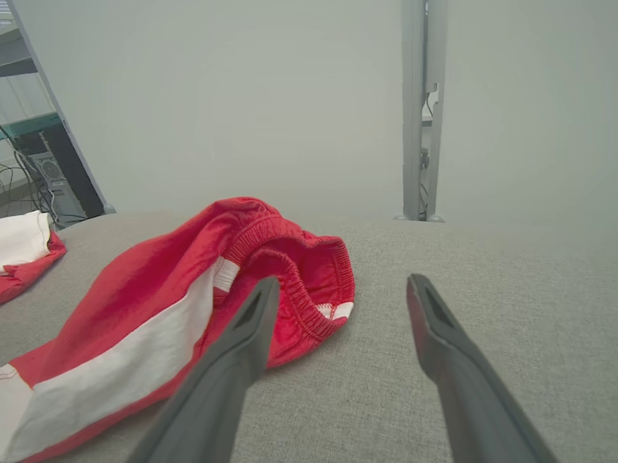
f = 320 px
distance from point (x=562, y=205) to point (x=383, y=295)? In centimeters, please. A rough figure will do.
~53 centimeters
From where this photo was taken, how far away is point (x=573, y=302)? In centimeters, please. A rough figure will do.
~23 centimeters
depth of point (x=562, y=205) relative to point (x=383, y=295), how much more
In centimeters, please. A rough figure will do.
~30 centimeters
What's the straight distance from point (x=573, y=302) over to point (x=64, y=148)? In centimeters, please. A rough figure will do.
~206 centimeters
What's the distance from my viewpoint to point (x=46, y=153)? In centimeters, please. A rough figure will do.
~157 centimeters
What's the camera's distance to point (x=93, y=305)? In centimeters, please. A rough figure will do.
~19 centimeters
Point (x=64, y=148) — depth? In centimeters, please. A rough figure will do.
~167 centimeters
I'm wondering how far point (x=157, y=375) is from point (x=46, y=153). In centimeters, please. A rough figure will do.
~184 centimeters
